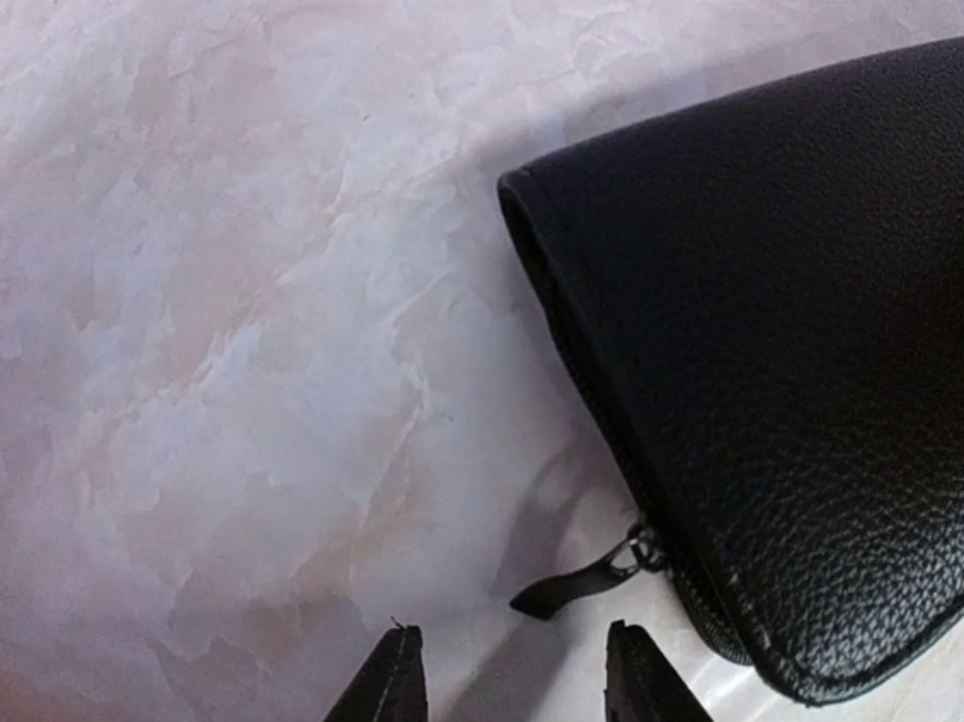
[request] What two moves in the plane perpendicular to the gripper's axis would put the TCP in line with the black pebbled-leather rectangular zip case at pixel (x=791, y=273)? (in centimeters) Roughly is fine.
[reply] right 4 / up 6
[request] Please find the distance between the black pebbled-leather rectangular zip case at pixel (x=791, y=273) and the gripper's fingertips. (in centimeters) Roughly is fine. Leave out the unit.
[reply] 8
